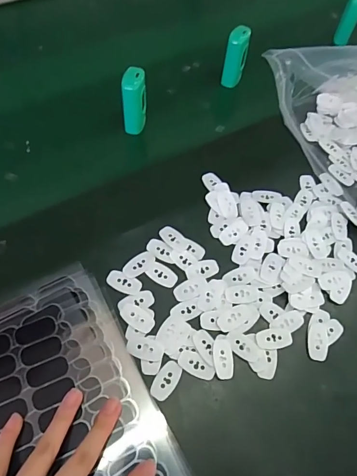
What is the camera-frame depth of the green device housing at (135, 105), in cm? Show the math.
Edge pixels: (132, 66), (135, 135)
Physical size across the line of sight ≈ 7.6 cm
Size in the image = sqrt((135 - 132)^2 + (135 - 66)^2) = 69 px
Focal length ≈ 380 px
Distance from the camera = focal length * physical size / size in the image = 380 * 7.6 / 69 = 41.9 cm
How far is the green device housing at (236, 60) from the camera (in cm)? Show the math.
Edge pixels: (241, 25), (230, 88)
Physical size across the line of sight ≈ 8.1 cm
Size in the image = sqrt((241 - 230)^2 + (88 - 25)^2) = 64 px
Distance from the camera = focal length * physical size / size in the image = 380 * 8.1 / 64 = 48.1 cm
